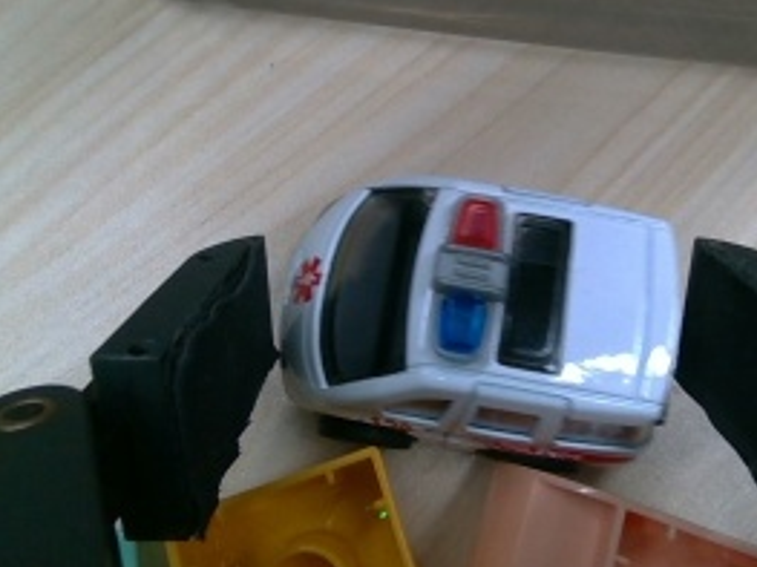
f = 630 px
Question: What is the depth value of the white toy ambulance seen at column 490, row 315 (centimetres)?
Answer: 7.6 cm.

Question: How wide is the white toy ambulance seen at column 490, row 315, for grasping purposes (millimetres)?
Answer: 52 mm.

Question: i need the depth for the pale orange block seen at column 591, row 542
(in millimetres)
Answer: 89 mm.

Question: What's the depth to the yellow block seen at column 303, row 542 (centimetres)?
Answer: 8.7 cm.

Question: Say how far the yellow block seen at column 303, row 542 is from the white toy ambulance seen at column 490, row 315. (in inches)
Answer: 1.7 in.

